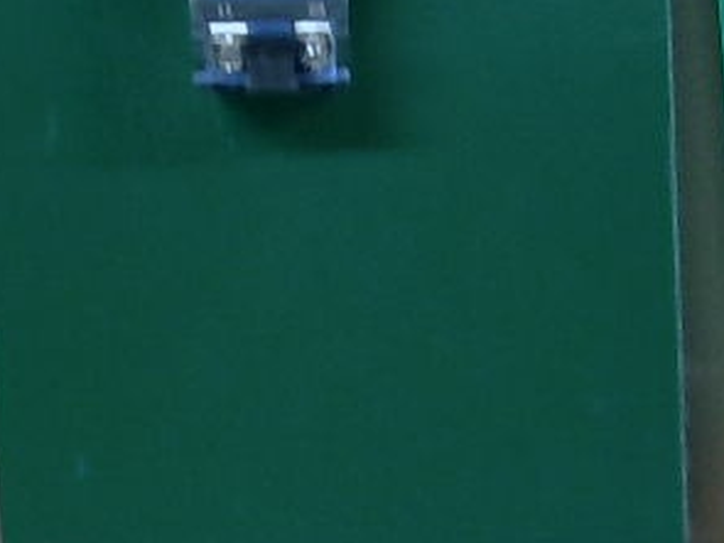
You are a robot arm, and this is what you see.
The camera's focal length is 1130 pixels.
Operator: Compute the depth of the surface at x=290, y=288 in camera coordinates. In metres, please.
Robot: 0.241m
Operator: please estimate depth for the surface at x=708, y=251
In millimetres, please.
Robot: 312mm
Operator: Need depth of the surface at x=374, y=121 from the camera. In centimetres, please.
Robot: 23.4cm
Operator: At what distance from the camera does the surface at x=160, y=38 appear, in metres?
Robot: 0.230m
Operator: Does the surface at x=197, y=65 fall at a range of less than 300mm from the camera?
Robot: yes
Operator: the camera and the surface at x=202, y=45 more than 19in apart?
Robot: no
